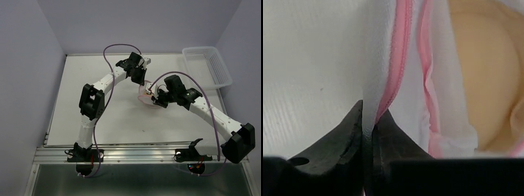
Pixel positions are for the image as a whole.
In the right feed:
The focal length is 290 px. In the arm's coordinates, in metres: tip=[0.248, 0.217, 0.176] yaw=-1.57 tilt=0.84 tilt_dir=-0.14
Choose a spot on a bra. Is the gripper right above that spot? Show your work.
Bra: pixel (490, 72)
Going straight down, the gripper lands at: (355, 80)
Error right in the picture ≈ 0.145 m
Error up in the picture ≈ 0.005 m
Picture right, in the arm's axes = (cos(yaw), sin(yaw)) = (cos(-1.57), sin(-1.57)) = (0.001, -1.000)
Picture up, in the arm's axes = (-sin(yaw), cos(yaw)) = (1.000, 0.001)
Move = error right × picture right + error up × picture up = 0.145 × (0.001, -1.000) + 0.005 × (1.000, 0.001) = (0.005, -0.145) m
New position = tip + move = (0.248, 0.217) + (0.005, -0.145) = (0.253, 0.072) m
Distance to move = √(0.005² + (-0.145)²) = 0.145 m
Lined up (within 0.02 m)? 0.145 ≥ 0.02, so no
